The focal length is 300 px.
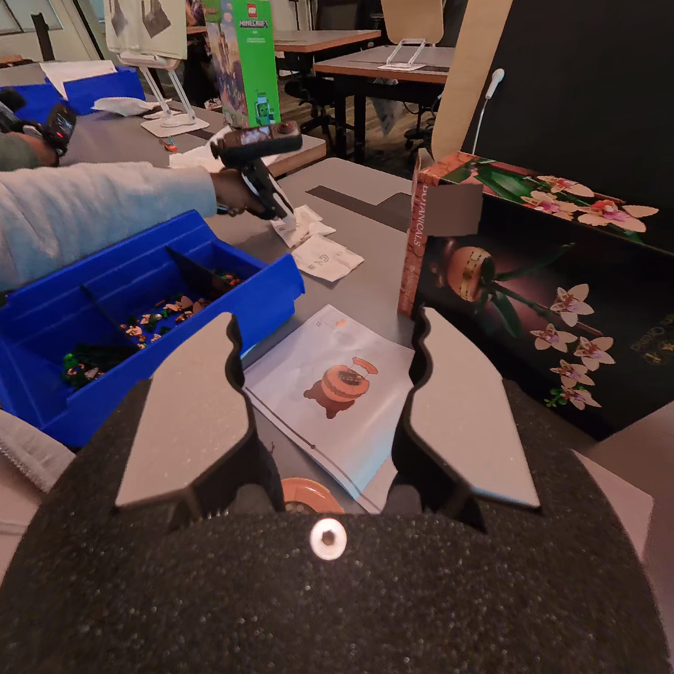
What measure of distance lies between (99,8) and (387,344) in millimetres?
6678

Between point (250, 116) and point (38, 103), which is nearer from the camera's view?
point (250, 116)

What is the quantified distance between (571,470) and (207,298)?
0.465m

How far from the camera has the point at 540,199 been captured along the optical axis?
23.8 centimetres

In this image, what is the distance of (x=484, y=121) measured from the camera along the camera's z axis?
322mm

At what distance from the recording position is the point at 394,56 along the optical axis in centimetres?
168.0

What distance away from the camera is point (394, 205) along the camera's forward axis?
0.629m

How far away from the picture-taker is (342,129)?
2417 millimetres

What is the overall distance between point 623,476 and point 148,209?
62.3 centimetres

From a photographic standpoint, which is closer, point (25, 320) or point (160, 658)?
point (160, 658)

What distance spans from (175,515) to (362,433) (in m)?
0.268

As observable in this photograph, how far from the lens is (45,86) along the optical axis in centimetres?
101.3

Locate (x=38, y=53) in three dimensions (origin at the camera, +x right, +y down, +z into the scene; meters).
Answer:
(-3.894, -3.697, 3.733)

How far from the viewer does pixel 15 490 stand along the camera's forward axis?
196mm

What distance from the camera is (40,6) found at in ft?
12.439

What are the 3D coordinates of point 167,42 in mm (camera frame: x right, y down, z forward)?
(-435, -757, 743)

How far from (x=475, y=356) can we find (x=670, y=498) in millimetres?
332

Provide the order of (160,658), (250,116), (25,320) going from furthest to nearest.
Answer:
(250,116) → (25,320) → (160,658)

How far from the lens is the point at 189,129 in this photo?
909 mm

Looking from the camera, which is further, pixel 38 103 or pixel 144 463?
pixel 38 103

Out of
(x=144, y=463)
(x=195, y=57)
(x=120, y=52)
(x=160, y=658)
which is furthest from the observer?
(x=195, y=57)

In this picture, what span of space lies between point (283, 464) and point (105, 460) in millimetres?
255

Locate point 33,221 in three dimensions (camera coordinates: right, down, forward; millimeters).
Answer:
(-349, -133, 331)
